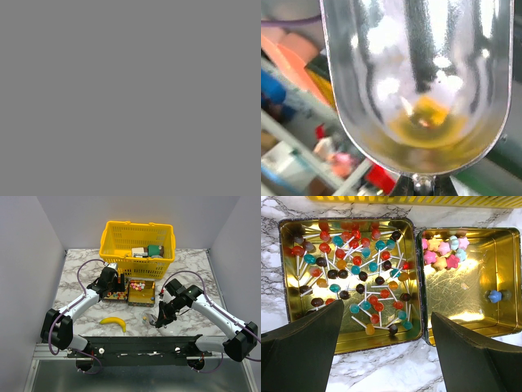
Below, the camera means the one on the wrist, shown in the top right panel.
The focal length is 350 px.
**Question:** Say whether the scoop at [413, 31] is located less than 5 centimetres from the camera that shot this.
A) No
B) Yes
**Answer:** A) No

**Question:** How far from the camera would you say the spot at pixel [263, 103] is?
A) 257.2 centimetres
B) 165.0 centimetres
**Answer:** A) 257.2 centimetres

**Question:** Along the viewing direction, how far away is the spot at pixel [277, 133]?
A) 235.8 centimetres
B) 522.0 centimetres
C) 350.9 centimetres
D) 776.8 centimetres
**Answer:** A) 235.8 centimetres

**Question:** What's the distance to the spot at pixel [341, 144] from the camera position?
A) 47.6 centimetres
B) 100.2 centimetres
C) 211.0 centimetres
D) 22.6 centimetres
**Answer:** C) 211.0 centimetres

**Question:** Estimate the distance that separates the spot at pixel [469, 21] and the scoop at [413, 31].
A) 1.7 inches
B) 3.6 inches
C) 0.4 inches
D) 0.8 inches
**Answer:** D) 0.8 inches

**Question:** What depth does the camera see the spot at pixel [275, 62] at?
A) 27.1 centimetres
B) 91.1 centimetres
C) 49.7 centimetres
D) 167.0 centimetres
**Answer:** B) 91.1 centimetres

